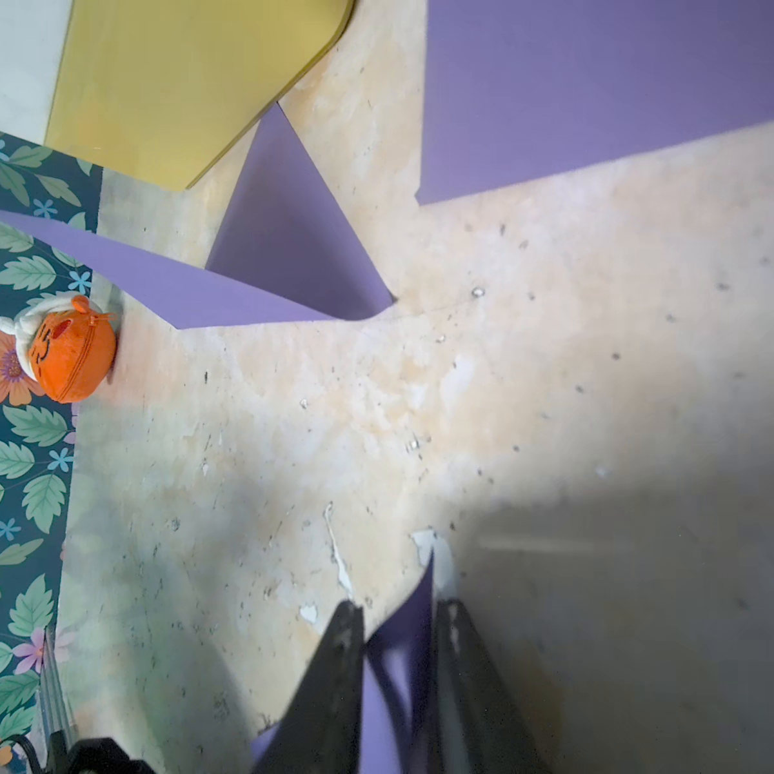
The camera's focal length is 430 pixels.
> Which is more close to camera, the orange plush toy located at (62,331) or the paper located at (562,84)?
the paper
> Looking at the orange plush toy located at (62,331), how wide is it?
9.7 centimeters
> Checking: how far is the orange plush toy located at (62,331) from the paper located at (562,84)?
45.4 centimeters
